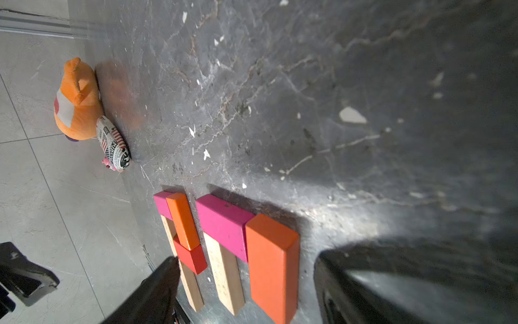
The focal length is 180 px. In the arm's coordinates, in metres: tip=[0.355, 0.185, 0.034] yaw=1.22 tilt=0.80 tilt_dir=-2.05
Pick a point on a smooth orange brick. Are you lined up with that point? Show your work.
Smooth orange brick: pixel (272, 241)
Where the gripper would land if lowered vertically: (267, 250)
Offset right in the image ≈ 0.003 m
Offset up in the image ≈ 0.007 m
Image right, in the arm's axes = (cos(yaw), sin(yaw)) = (cos(1.22), sin(1.22)) = (0.344, 0.939)
Image up, in the arm's axes = (-sin(yaw), cos(yaw)) = (-0.939, 0.344)
Move = offset right · image right + offset up · image up = 0.003 · (0.344, 0.939) + 0.007 · (-0.939, 0.344) = (-0.006, 0.005) m
Goal = tip + move = (0.355, 0.185) + (-0.006, 0.005) = (0.349, 0.190) m
Length of the move = √((-0.006)² + 0.005²) = 0.008 m
Lined up (within 0.02 m)? 0.008 < 0.02, so yes
